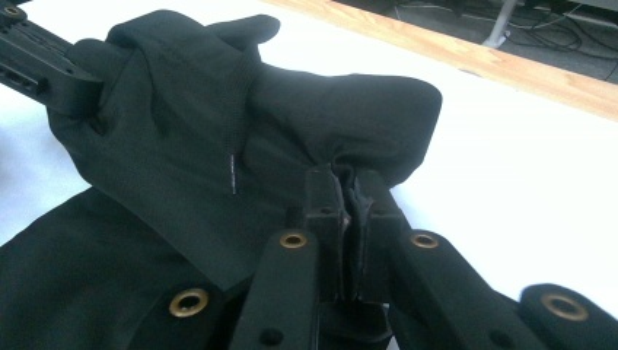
Estimate how far from the lens the surface at (203, 54) is. Give it in millimeters. Number only.
=> 143
Is distance camera to the surface at (477, 148) smaller than 300 mm? (Y/N)
=> Y
How far are the surface at (477, 148) and the surface at (481, 148) from each other in millimeters? Number only.
=> 3
